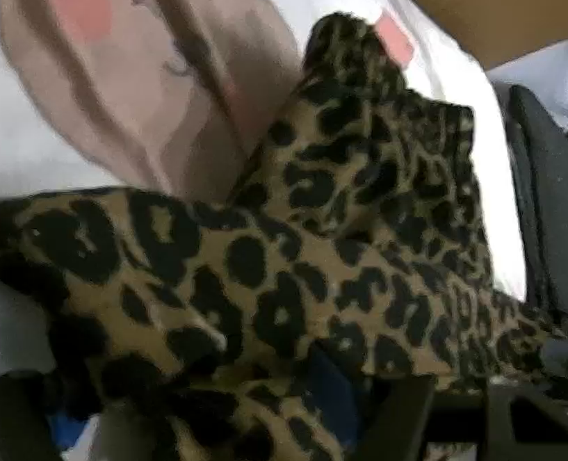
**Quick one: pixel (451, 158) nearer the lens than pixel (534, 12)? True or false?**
True.

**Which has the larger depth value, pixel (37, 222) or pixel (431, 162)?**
pixel (431, 162)

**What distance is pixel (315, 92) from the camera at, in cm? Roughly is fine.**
Pixel (315, 92) sits about 20 centimetres away.

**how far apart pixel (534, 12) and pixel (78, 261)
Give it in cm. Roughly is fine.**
It's about 47 centimetres.

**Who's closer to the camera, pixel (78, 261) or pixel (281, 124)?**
Looks like pixel (78, 261).

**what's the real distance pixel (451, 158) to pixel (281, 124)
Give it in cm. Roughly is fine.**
Close to 13 centimetres.

